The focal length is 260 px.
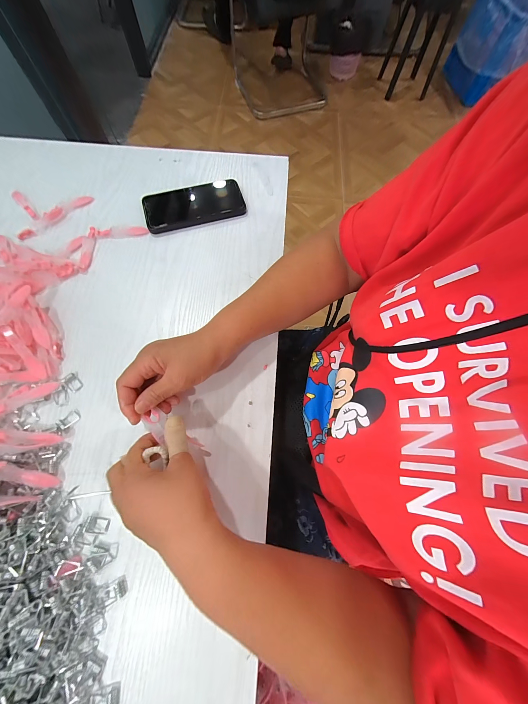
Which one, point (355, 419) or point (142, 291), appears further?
point (142, 291)

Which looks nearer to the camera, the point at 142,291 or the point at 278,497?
the point at 142,291

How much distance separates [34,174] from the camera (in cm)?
42.8

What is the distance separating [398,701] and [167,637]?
0.648 ft

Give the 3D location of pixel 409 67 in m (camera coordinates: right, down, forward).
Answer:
(0.766, -1.501, 1.345)

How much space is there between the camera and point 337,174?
134.5cm

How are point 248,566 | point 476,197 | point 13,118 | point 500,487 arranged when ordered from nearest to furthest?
1. point 500,487
2. point 476,197
3. point 248,566
4. point 13,118

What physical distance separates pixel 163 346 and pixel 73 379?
0.502 feet

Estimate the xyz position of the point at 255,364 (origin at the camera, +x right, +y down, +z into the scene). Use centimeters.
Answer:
(-1.1, 1.6, 33.6)

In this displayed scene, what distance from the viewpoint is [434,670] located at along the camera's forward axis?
16.6 centimetres

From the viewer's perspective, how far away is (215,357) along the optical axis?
27.3cm

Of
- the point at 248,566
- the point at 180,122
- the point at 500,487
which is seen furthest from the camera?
the point at 180,122

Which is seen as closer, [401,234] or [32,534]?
[401,234]

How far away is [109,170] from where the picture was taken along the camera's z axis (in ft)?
1.486

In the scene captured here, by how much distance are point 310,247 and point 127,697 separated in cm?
47.2

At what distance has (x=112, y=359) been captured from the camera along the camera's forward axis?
1.092ft

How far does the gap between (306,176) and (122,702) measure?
68.26 inches

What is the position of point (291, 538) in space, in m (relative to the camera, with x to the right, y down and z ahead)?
(0.045, 0.299, 0.410)

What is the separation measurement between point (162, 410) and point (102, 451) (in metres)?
0.092

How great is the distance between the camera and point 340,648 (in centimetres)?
18.1

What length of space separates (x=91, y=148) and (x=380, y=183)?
1332mm

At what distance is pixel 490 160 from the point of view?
0.163 metres

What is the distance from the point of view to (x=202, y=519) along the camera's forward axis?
20.1 cm
